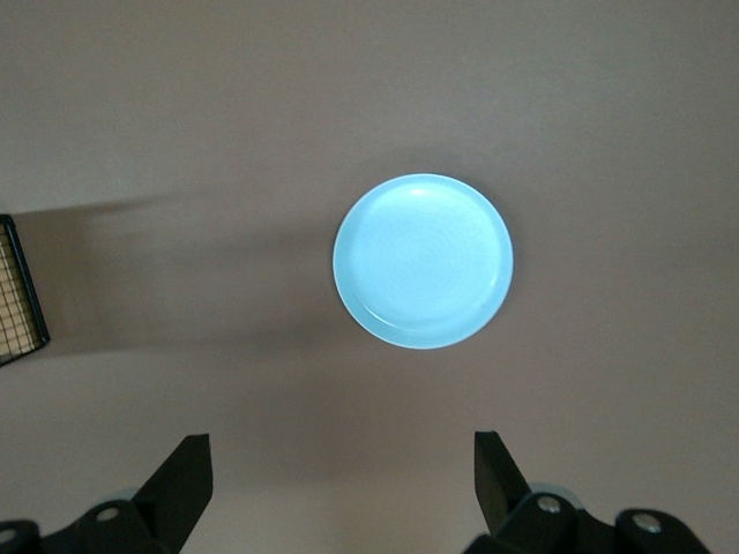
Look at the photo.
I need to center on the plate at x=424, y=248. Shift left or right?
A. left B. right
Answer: B
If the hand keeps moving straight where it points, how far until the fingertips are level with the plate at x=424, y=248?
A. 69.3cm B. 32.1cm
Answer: B
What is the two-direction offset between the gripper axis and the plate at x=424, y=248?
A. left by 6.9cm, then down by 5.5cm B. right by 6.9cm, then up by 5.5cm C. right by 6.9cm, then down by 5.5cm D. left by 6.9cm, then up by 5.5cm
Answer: B
